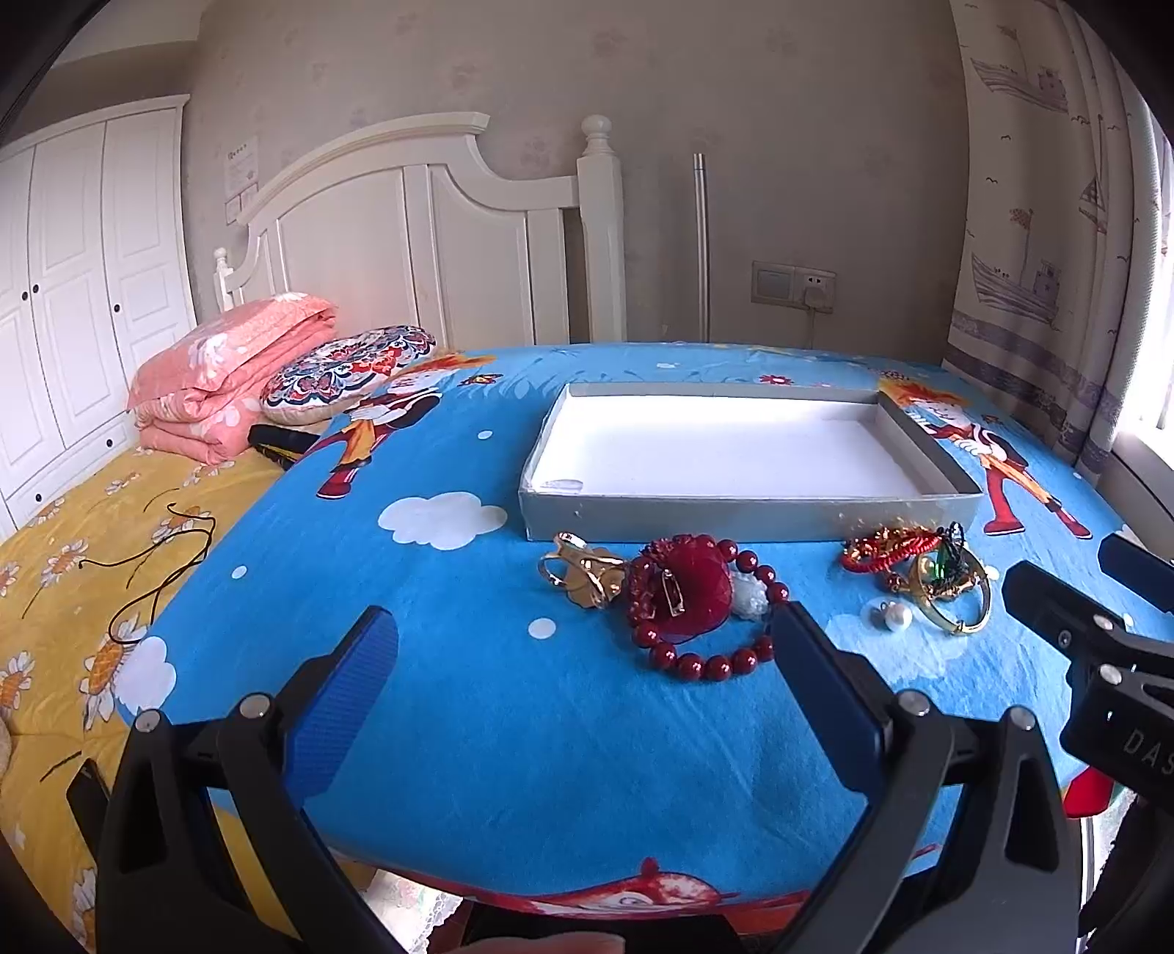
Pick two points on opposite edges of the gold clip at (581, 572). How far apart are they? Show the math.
Real size ≈ 2.7 cm
Edges: (568, 598), (595, 548)
Apparent size = √((595 − 568)² + (598 − 548)²) = 57 px
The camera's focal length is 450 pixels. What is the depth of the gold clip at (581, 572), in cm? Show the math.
Depth = focal length × real size ÷ apparent size = 450 × 2.7 ÷ 57 = 21.3 cm
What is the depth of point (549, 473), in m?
0.29
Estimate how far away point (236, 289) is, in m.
1.18
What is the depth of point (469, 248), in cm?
89.4
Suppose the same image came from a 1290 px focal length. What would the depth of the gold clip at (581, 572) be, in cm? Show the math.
Depth = focal length × real size ÷ apparent size = 1290 × 2.7 ÷ 57 = 61.1 cm
